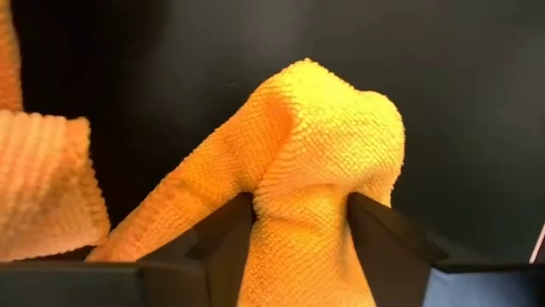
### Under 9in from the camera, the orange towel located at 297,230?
yes

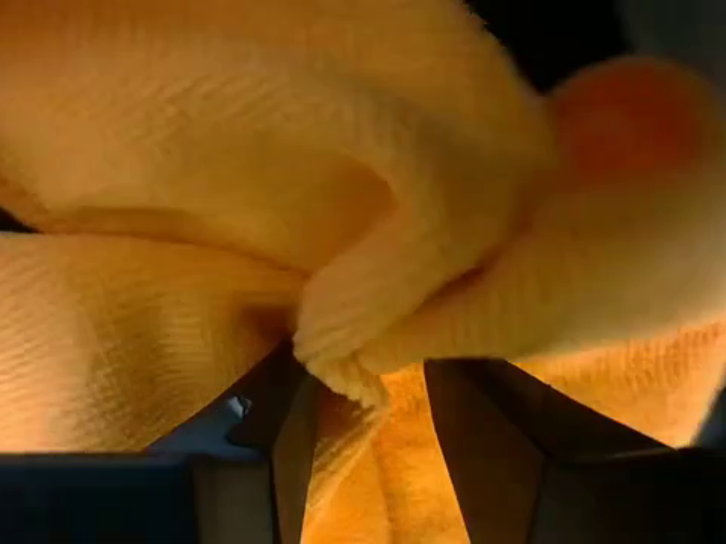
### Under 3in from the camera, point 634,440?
yes

